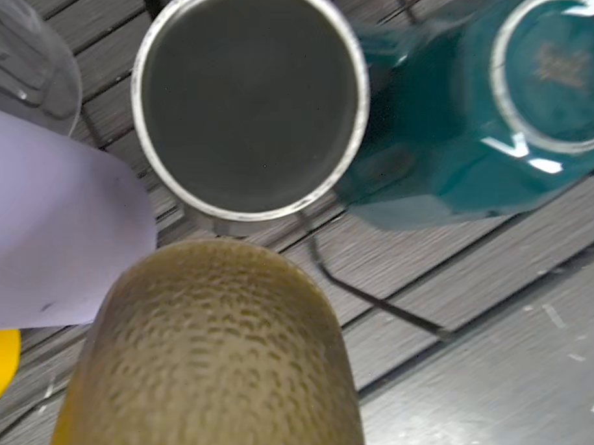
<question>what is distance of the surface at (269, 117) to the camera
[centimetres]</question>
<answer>15.0</answer>
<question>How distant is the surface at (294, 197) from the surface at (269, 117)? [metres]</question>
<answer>0.027</answer>
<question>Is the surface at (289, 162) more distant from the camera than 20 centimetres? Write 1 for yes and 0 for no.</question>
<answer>0</answer>
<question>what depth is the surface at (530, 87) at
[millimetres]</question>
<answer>150</answer>
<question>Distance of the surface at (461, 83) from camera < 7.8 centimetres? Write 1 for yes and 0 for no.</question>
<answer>0</answer>
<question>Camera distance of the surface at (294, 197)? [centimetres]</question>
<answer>15.0</answer>
